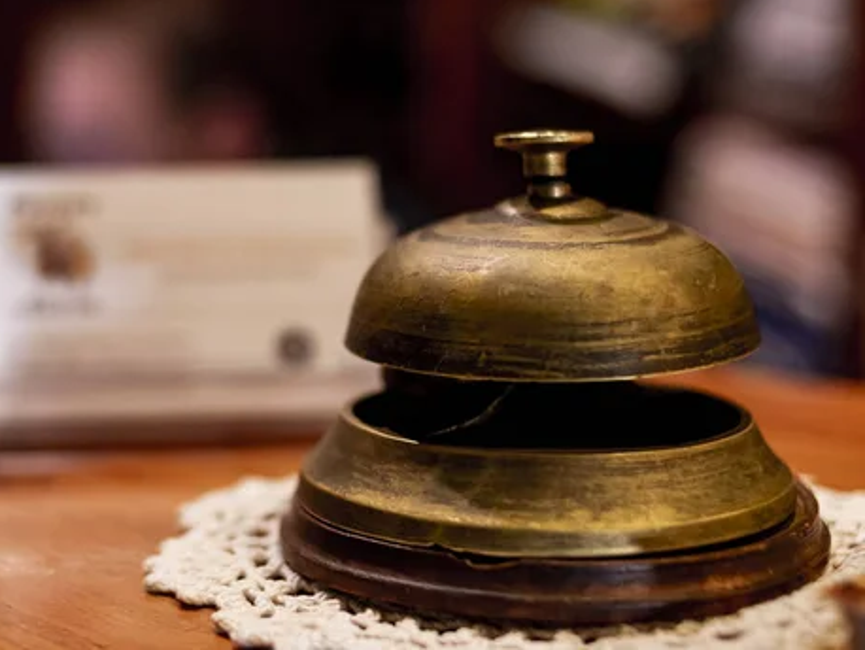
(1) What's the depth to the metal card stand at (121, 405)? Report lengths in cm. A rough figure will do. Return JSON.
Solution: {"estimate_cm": 52}
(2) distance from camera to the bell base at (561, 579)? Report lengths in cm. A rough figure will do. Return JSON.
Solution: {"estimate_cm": 35}
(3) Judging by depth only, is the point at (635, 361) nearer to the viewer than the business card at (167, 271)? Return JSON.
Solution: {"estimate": true}
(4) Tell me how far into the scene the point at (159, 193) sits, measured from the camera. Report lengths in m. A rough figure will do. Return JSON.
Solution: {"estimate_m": 0.53}
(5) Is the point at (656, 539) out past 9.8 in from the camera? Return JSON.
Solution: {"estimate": true}
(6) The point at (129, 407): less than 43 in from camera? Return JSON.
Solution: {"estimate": true}
